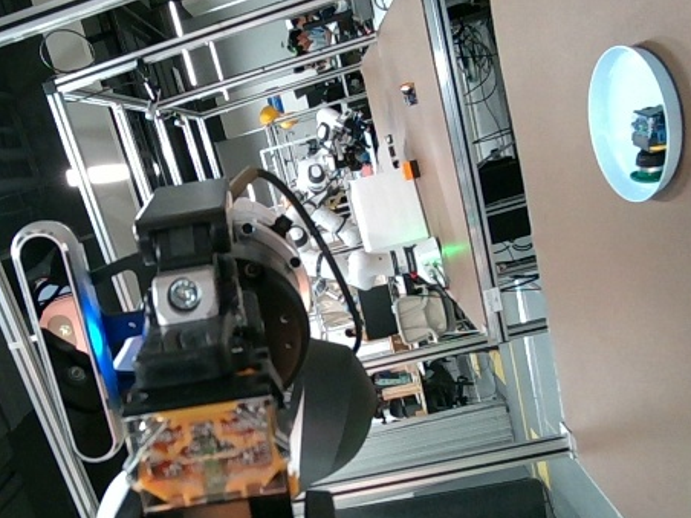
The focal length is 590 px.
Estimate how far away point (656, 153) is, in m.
0.66
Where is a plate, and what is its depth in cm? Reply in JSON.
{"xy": [629, 80], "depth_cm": 69.0}
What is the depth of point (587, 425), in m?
1.17
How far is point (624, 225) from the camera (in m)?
0.81
